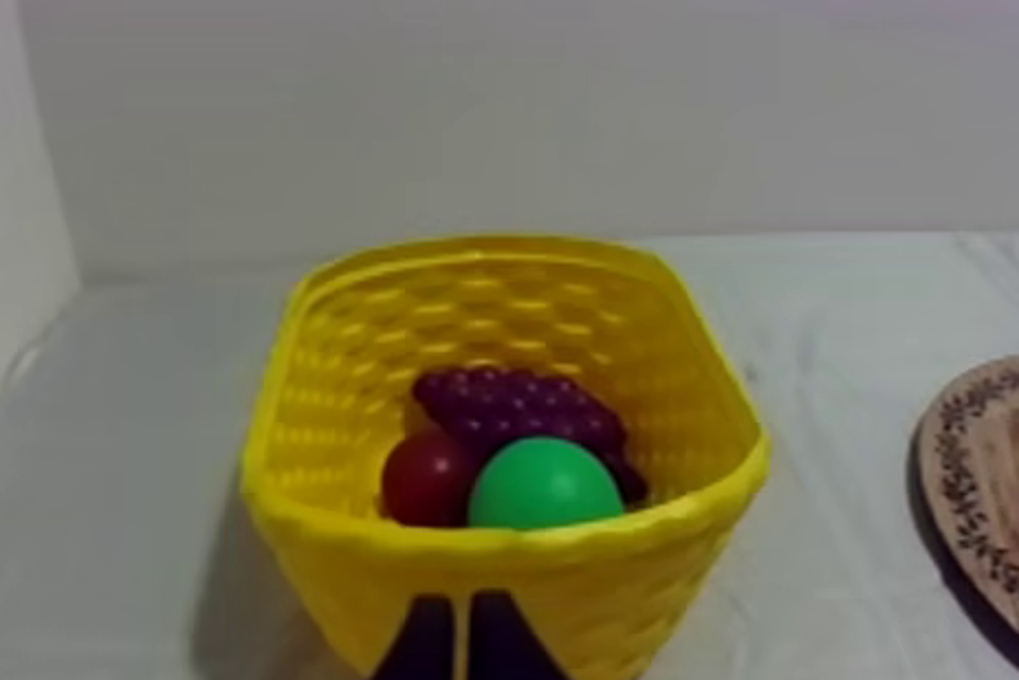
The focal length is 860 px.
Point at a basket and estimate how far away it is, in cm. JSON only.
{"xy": [566, 306], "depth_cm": 43.5}
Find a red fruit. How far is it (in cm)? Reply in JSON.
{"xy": [432, 467], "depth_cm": 39.0}
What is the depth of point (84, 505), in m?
0.460
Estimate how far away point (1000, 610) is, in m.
0.310
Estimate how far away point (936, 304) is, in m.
0.541
